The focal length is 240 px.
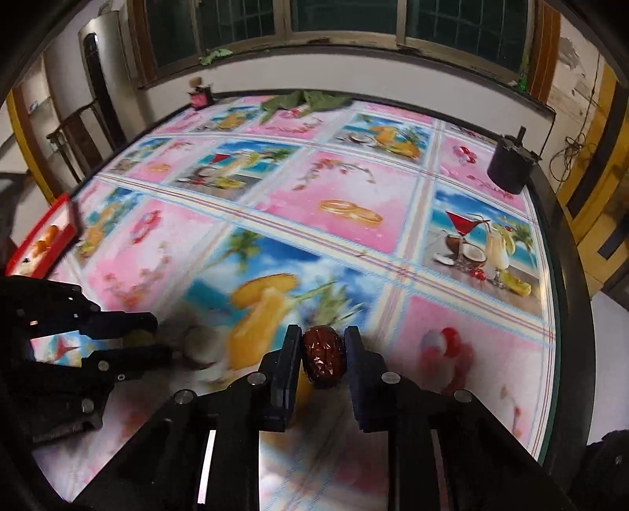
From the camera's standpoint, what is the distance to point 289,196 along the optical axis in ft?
0.710

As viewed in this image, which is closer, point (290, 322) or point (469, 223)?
point (290, 322)

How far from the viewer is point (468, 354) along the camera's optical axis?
0.422 ft

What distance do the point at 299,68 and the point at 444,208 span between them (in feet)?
3.963

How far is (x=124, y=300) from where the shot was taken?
0.157 meters

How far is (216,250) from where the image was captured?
18.2 cm

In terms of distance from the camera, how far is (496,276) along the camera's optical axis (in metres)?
0.161

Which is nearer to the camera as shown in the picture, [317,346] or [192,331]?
[317,346]

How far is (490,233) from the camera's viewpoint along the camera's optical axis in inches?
7.42

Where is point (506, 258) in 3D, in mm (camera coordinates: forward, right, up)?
(171, 167, 11)

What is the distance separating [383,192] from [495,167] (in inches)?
7.01

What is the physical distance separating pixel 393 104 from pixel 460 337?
0.435m

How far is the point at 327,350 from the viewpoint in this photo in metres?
0.109

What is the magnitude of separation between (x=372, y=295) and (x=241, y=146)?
0.268 m

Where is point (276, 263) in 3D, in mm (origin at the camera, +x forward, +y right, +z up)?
(173, -32, 5)

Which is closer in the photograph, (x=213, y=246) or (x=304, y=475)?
(x=304, y=475)

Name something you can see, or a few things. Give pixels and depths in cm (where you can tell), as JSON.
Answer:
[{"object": "green fruit", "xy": [138, 337], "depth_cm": 12.4}, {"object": "red tray", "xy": [43, 240]}, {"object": "black cylinder", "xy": [509, 165], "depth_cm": 21.0}, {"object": "wrinkled dark red date", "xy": [324, 360], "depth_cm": 10.6}]

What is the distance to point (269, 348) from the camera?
138 millimetres
